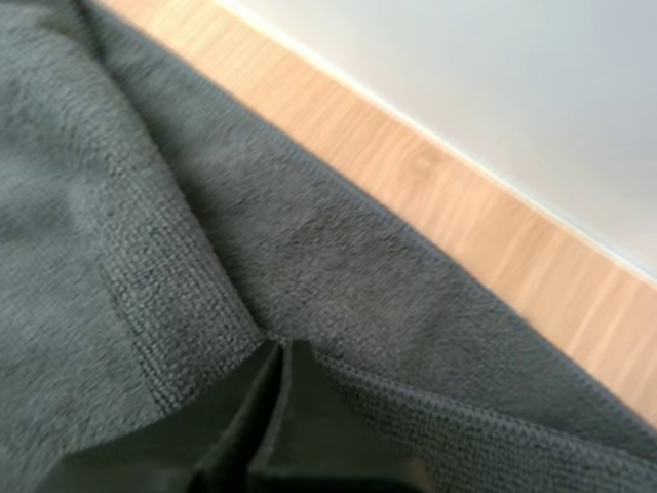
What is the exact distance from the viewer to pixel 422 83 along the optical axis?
0.14 m

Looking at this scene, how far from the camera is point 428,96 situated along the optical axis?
140 millimetres

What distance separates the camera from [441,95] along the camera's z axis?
0.450 feet

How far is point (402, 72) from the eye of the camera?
141 millimetres

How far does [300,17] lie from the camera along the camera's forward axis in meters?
0.15

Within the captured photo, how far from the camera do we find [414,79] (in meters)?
0.14

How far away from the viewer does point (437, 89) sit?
0.14m

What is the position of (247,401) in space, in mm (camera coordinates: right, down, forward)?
(-16, 29, 76)

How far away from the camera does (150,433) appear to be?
0.197ft

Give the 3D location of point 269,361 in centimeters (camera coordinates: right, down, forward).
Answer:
(-1.6, 2.8, 9.9)

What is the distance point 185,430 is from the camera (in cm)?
6.3

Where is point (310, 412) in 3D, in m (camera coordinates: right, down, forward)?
(-0.004, 0.029, 0.072)
